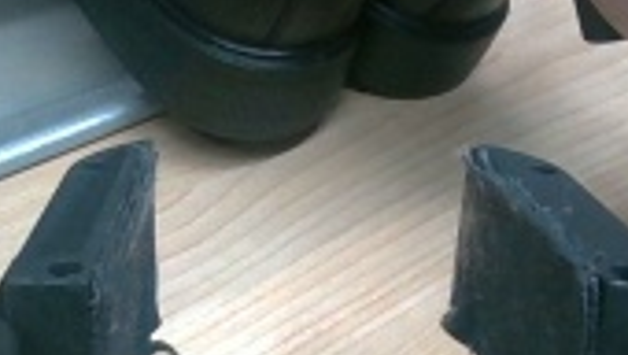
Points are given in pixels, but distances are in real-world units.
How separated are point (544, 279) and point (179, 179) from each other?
0.205 m

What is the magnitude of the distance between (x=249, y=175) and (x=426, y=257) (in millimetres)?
68

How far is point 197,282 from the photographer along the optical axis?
0.250 meters

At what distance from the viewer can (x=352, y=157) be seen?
11.76 inches

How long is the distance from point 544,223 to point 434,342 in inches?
6.39

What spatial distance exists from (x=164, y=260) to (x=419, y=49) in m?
0.124

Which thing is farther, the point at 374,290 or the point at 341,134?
the point at 341,134

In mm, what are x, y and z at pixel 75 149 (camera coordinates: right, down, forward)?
(-87, -10, 284)

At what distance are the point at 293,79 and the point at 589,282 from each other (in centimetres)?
20.0

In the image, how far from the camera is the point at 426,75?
12.40 inches

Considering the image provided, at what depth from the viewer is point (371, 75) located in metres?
0.317

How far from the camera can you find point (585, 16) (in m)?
0.239

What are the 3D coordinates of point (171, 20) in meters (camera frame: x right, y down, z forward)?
(-0.048, -0.052, 0.264)

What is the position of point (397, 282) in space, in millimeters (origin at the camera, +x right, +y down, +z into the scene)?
(26, 34, 260)

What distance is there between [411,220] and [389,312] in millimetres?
40

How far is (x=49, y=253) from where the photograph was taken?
0.079 metres

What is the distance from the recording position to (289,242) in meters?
0.266

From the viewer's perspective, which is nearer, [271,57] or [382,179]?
[271,57]

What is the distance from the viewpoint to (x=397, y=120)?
0.316m

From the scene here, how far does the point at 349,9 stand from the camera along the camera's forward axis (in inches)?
10.55
